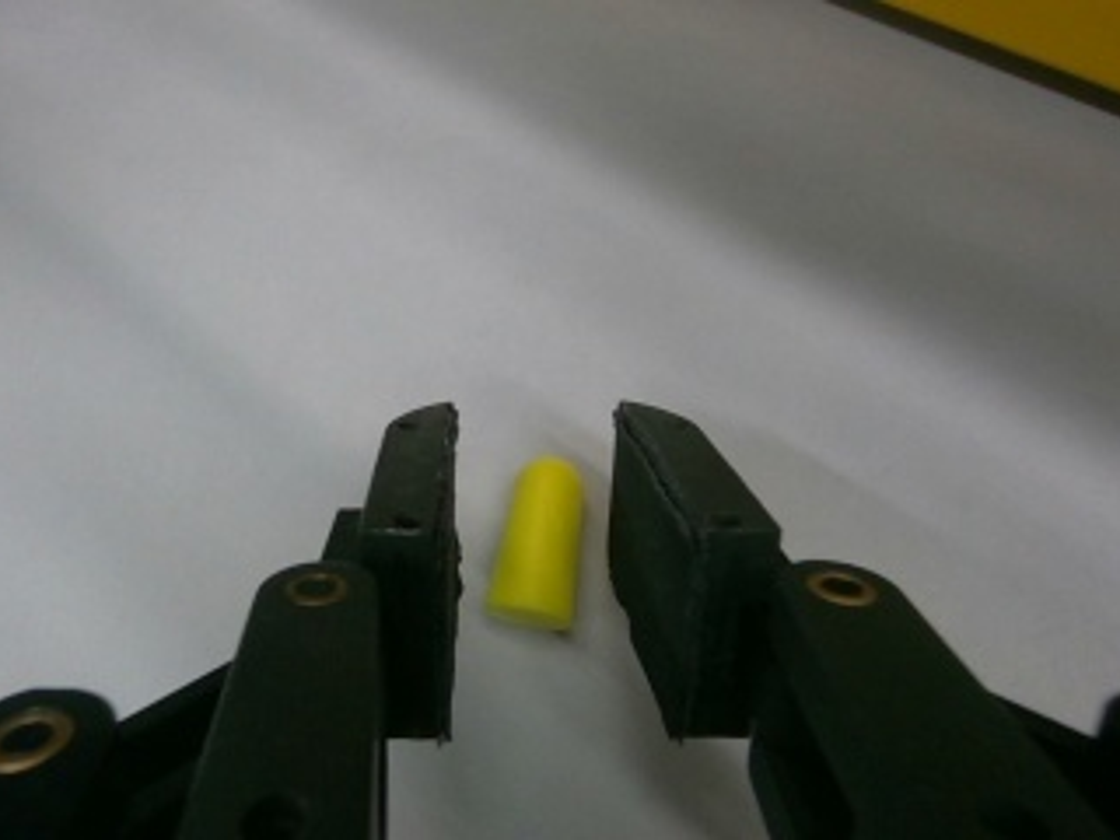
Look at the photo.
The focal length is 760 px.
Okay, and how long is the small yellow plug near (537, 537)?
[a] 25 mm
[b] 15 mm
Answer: a
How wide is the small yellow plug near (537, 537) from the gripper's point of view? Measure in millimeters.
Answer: 12 mm
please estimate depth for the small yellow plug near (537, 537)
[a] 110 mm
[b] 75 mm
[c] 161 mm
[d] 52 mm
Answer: a
